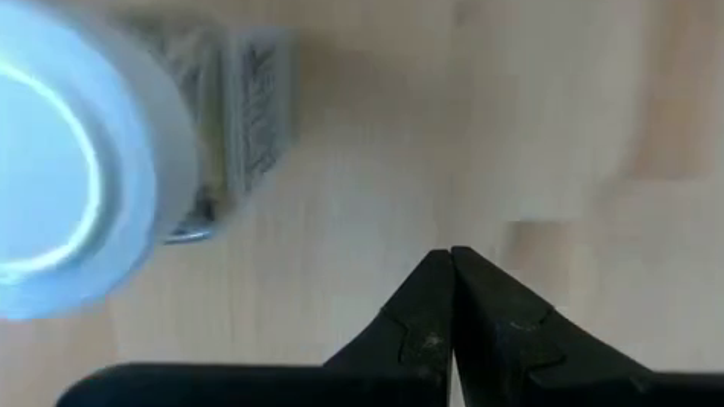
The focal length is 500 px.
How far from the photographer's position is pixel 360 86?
0.169 metres

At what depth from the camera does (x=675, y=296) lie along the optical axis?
0.234m

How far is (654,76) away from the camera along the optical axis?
0.662 feet

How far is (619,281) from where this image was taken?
0.233 m

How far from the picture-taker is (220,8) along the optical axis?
0.163 meters

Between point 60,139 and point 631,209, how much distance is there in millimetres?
226

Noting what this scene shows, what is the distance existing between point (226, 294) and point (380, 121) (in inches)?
3.55

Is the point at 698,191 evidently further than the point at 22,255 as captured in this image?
Yes

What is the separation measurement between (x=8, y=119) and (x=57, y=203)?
13 millimetres

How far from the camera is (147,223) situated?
0.077m

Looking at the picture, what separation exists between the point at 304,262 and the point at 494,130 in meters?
0.100

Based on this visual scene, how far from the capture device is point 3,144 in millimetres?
70

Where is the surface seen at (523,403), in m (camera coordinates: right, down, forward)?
(0.019, 0.024, 0.059)

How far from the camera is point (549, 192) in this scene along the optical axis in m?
0.221

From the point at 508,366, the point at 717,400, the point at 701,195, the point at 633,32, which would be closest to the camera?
the point at 717,400

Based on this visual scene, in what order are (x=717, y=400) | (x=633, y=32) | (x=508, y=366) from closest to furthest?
1. (x=717, y=400)
2. (x=508, y=366)
3. (x=633, y=32)

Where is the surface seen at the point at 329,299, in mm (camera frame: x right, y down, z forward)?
(-12, 37, 196)

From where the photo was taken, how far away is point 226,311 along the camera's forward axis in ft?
0.655

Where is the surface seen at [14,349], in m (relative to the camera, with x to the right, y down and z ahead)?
(-0.138, 0.058, 0.210)

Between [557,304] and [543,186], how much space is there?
0.062 meters

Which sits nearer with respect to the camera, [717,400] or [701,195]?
[717,400]

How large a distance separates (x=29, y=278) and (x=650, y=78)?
8.83 inches

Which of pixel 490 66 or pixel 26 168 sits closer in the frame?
pixel 26 168
